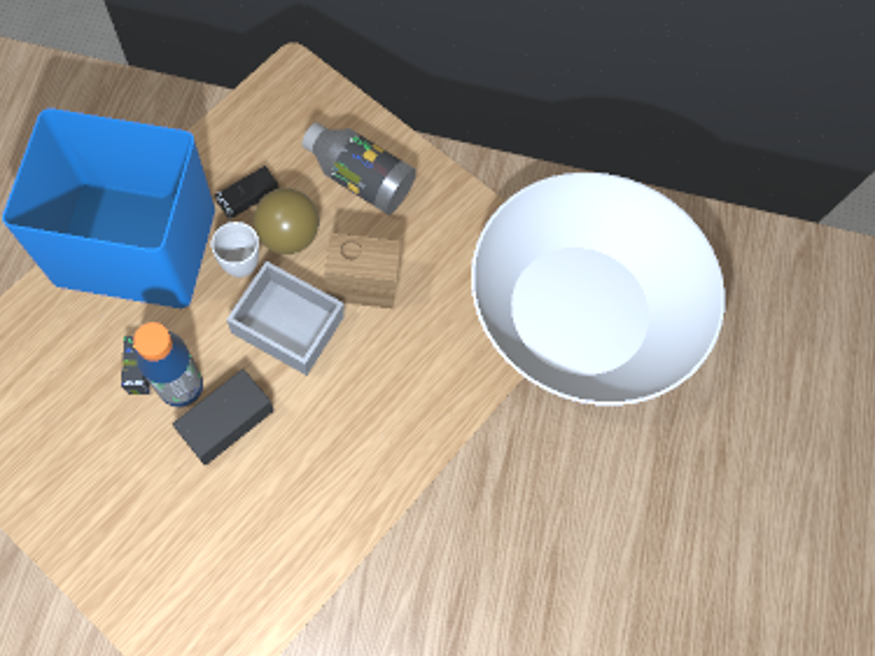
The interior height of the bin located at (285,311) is 3.4cm.
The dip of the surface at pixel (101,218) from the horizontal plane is 0 deg.
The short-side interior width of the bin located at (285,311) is 6.4cm.
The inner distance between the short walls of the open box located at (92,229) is 14.3cm.
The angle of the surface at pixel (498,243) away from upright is 34 deg.
